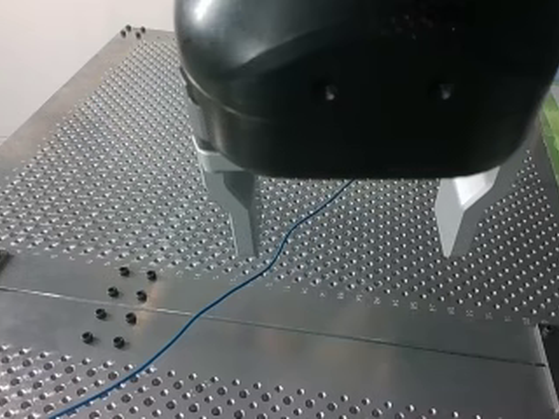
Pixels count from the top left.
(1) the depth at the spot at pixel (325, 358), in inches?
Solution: 20.0 in.
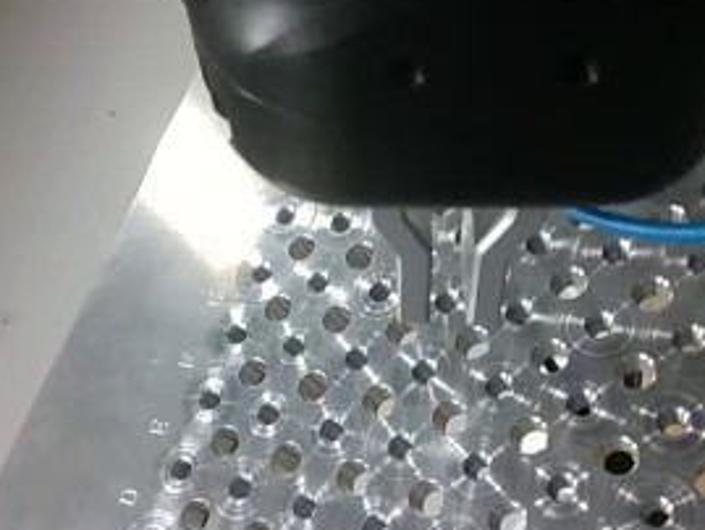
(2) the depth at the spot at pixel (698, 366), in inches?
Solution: 7.0 in.
